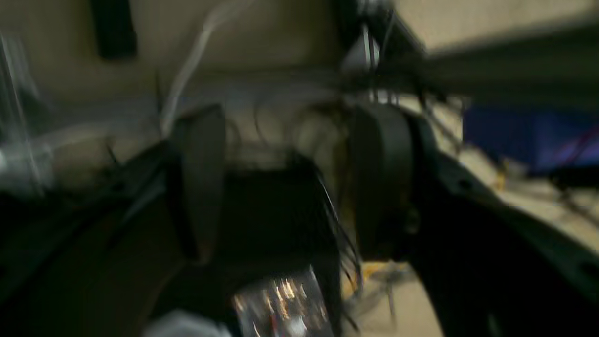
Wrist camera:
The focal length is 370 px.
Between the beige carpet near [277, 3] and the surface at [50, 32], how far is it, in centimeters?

about 41.7 cm

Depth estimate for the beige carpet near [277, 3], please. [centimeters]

about 64.2 cm

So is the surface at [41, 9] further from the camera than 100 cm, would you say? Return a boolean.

false

